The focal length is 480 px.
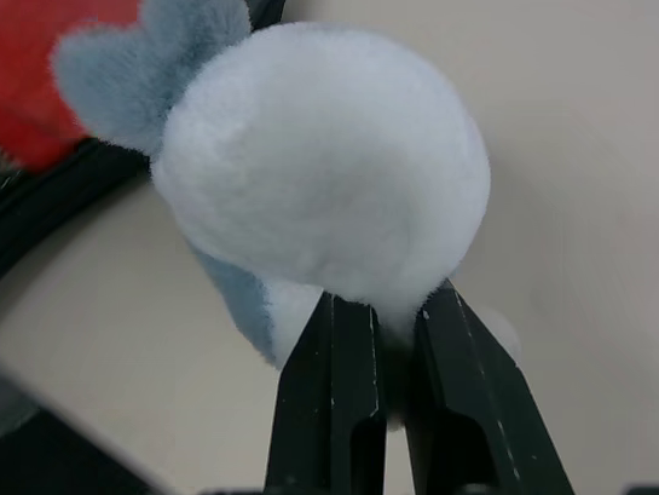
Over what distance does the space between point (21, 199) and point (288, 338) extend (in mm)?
127

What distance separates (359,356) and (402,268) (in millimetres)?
15

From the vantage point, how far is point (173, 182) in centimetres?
6.7

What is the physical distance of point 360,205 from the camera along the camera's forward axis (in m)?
0.068

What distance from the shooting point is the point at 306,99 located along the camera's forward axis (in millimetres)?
63

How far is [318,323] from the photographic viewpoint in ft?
0.232

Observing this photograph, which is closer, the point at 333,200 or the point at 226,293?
the point at 333,200

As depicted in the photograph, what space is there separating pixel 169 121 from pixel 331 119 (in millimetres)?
23

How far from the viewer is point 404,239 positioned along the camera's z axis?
71 mm

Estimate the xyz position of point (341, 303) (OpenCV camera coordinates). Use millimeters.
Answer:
(2, 9, 74)

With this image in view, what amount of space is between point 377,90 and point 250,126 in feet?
0.061

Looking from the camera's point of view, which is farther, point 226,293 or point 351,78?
point 226,293

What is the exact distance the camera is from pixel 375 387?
0.064 m

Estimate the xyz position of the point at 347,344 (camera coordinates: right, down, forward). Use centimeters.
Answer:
(0.3, 1.4, 6.8)

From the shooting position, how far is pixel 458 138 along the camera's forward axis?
7.2 cm

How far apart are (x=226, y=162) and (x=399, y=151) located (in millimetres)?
24

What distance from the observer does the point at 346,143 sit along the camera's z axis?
0.210ft

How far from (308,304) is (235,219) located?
0.77 inches

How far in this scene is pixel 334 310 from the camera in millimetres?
72

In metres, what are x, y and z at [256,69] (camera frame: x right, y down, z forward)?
(-0.010, -0.024, 0.064)

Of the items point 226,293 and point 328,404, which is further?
point 226,293
